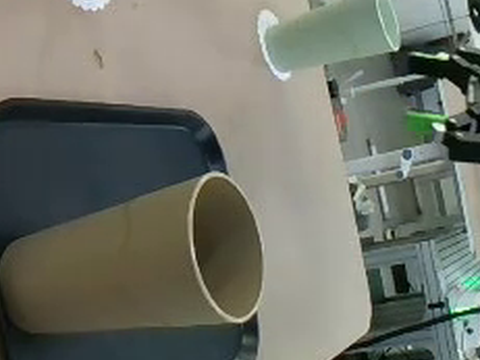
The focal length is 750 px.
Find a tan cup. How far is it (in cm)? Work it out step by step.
Pixel: (125, 259)
Opposite edges: (126, 203), (136, 330)
Size in pixels = √((136 - 126)² + (330 - 203)²) = 127 px
Real size ≈ 7.4 cm
Depth = focal length × real size / size in pixels = 750 × 7.4 / 127 = 43.7 cm
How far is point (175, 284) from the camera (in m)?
0.403
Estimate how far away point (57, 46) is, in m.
0.530
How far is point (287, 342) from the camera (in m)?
0.826
